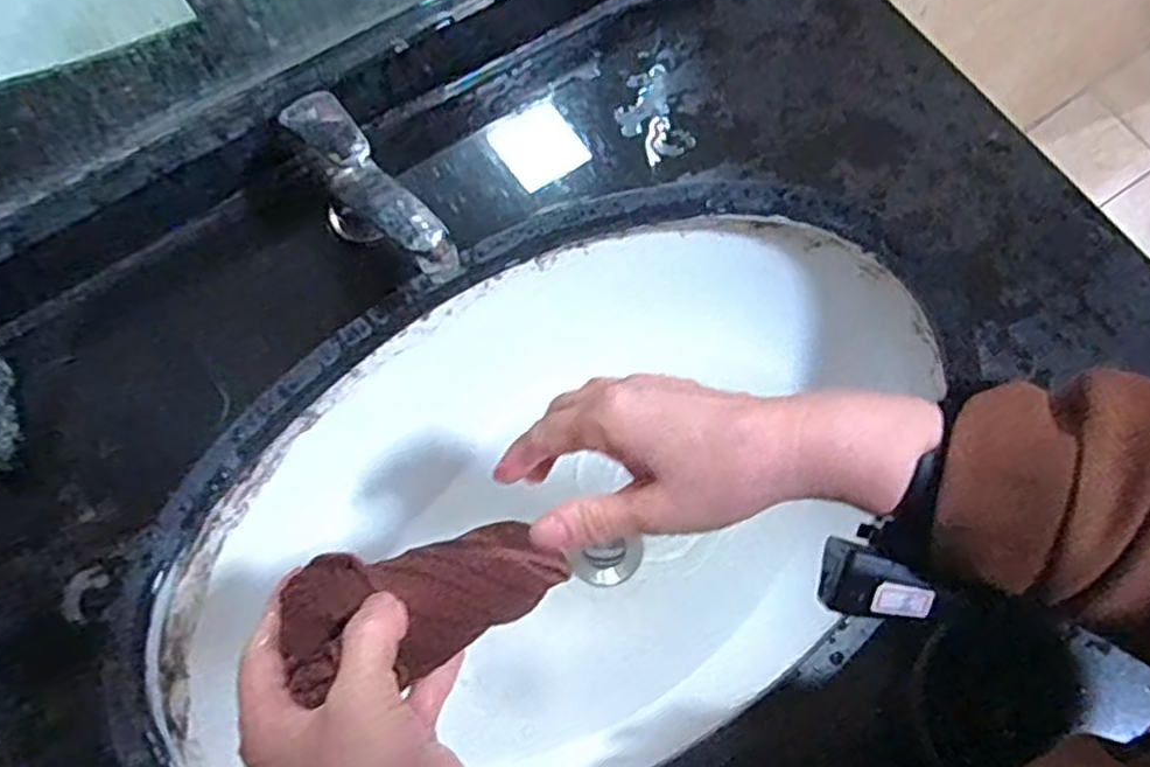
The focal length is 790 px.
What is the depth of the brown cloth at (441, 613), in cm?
33.8
